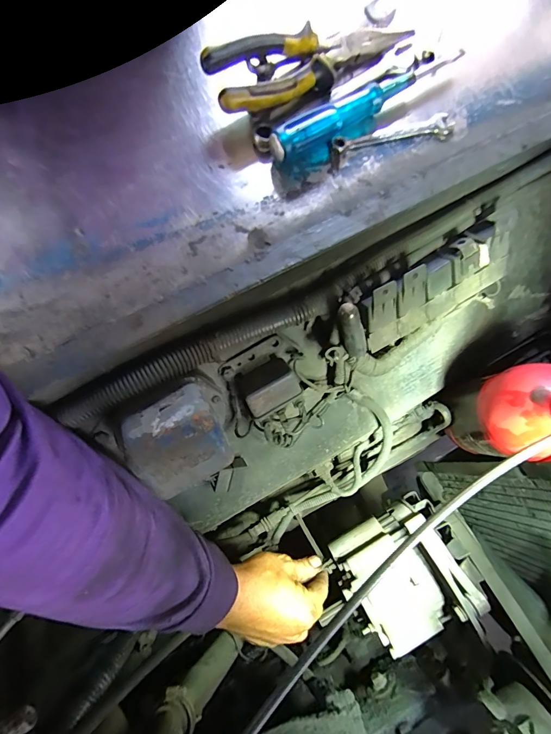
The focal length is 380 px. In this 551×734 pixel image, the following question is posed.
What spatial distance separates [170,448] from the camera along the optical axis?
0.798 ft

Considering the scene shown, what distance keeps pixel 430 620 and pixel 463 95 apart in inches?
20.41

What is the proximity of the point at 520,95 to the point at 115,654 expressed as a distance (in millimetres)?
634

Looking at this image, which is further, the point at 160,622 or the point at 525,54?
the point at 525,54

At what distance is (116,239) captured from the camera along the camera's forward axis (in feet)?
0.956

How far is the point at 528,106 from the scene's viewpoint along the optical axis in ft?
1.134

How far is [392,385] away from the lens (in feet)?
1.398

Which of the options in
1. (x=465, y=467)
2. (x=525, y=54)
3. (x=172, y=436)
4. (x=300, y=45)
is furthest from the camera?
(x=465, y=467)

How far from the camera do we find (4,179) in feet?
0.986

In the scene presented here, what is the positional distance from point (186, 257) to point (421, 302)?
201mm

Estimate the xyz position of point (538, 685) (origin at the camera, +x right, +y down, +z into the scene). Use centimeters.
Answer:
(28.5, 34.6, 41.0)

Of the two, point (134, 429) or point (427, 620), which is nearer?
point (134, 429)

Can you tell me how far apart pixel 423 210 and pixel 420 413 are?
0.866 ft

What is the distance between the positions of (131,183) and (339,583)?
1.484ft

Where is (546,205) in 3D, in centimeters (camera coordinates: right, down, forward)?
(27.9, -16.7, 39.0)

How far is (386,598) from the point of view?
1.306 ft

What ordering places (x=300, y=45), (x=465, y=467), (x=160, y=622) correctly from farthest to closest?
(x=465, y=467) → (x=300, y=45) → (x=160, y=622)

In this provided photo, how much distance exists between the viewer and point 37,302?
0.274m

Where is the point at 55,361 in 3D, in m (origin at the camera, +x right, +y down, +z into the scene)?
(-0.153, -0.004, 0.263)

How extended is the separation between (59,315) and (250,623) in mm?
317

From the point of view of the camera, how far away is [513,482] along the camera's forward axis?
456 millimetres

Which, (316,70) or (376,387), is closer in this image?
(316,70)

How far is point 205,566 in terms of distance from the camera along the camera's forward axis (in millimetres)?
316
